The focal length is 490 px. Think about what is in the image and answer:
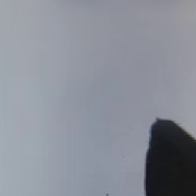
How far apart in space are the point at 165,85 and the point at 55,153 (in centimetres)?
7.7

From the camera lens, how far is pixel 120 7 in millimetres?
293

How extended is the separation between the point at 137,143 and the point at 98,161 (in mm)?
26

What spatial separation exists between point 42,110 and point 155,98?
6.8cm

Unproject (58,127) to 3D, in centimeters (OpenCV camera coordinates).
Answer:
(-2.3, 1.7, 29.6)

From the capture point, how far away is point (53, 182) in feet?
0.989

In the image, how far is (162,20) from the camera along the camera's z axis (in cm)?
30.1

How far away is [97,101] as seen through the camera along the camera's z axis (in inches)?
11.79

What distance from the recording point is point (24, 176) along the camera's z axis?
0.296 metres

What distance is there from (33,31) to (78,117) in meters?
0.058

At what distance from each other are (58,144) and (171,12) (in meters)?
0.103

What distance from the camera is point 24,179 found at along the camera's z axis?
0.296 meters

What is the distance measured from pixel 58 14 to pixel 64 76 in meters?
0.037

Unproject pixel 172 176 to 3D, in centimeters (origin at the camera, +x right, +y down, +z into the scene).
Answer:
(1.5, 1.6, 10.8)

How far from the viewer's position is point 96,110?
30.0 centimetres

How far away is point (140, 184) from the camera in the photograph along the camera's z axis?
1.036ft

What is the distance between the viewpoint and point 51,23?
11.16 inches

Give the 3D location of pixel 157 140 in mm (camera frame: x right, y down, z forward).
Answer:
(13, 9, 115)
